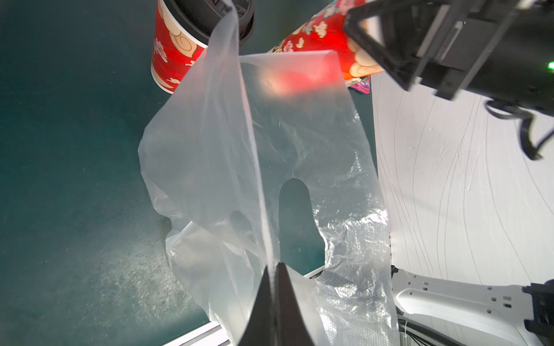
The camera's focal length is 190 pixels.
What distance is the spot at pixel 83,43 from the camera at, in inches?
9.3
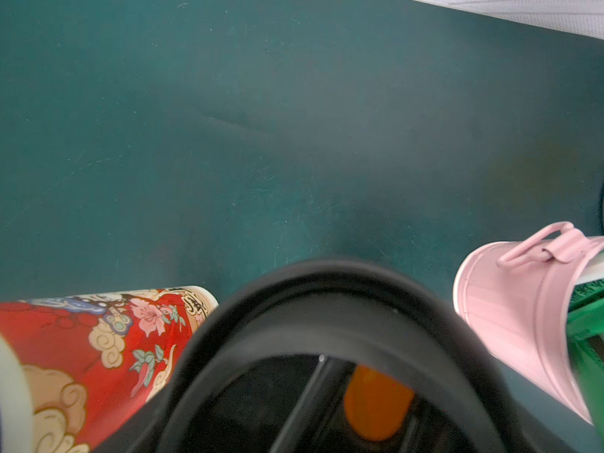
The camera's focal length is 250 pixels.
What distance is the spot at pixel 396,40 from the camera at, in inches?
9.7
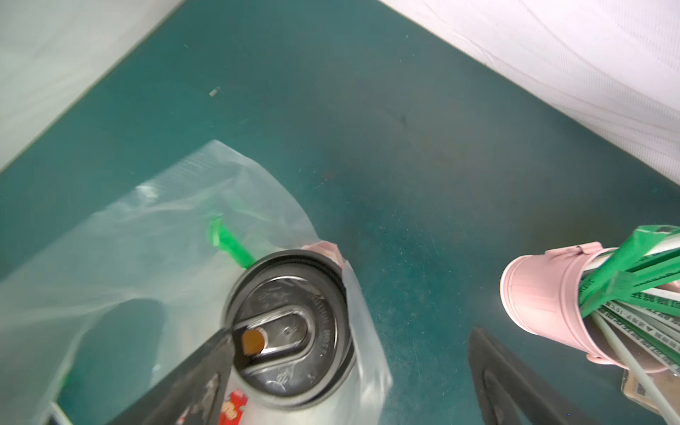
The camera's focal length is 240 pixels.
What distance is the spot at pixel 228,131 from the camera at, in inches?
14.8
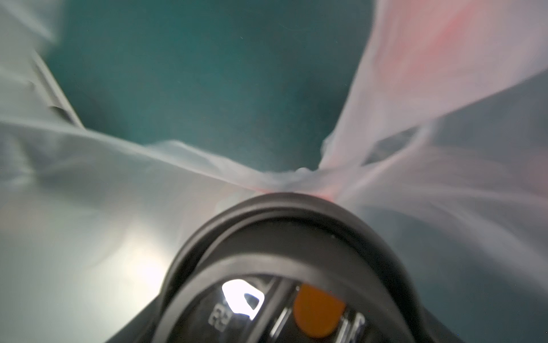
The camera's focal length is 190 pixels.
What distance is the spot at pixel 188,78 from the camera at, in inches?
11.3
